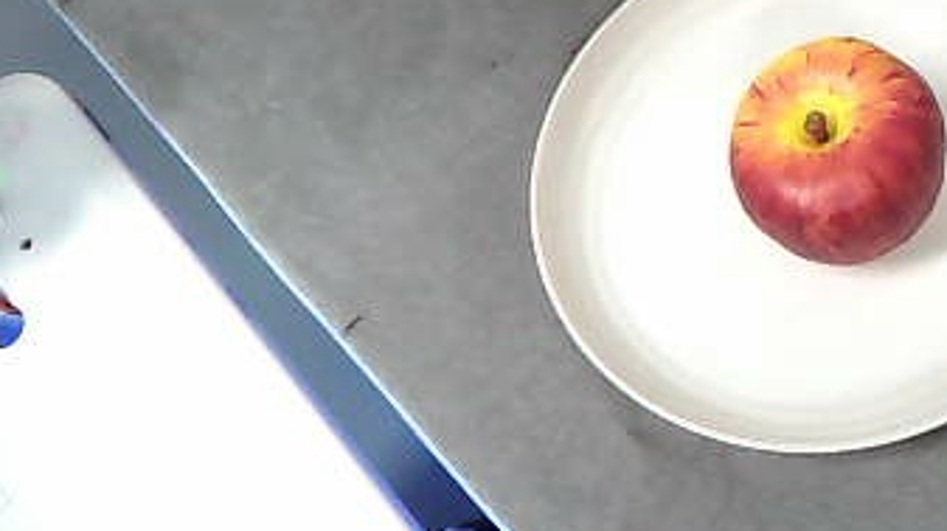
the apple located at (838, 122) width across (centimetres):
7
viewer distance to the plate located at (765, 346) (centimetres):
45
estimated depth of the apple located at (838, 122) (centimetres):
41
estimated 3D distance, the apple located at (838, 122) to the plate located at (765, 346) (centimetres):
9
